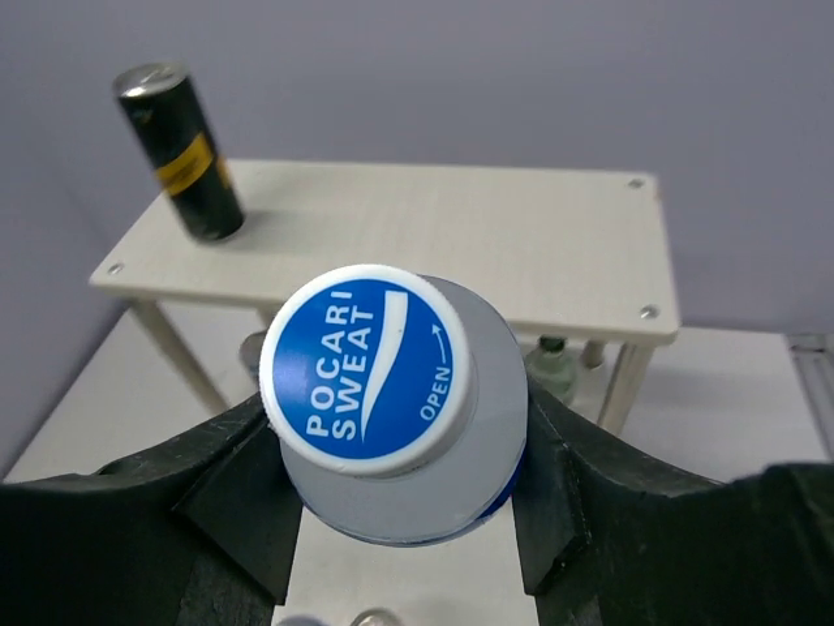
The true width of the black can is 5.4 cm.
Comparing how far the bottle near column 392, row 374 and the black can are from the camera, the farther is the black can.
